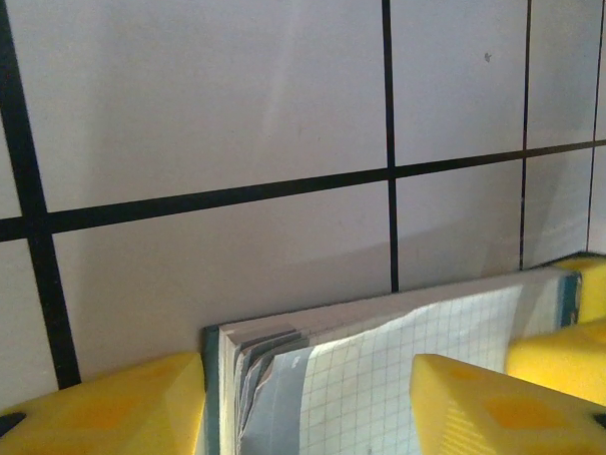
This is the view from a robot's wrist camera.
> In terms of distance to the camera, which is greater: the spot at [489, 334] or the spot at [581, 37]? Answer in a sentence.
The spot at [581, 37] is further away.
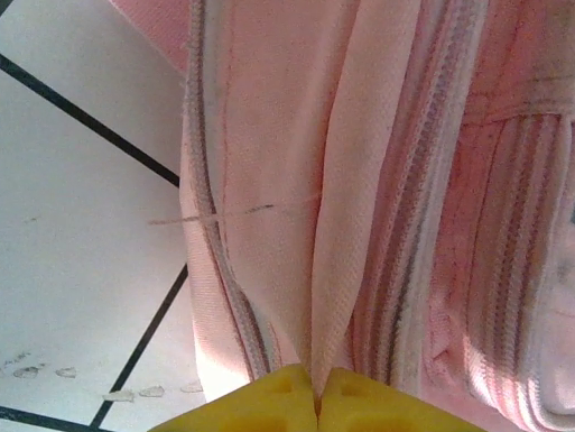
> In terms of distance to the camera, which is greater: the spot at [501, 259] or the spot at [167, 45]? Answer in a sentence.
The spot at [167, 45] is further away.
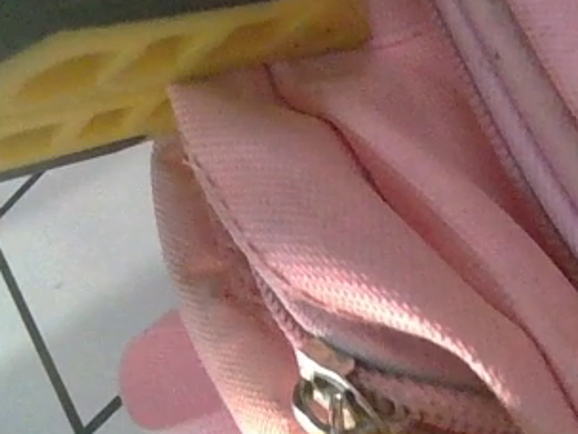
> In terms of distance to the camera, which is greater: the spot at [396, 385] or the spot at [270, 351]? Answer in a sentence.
The spot at [270, 351] is further away.
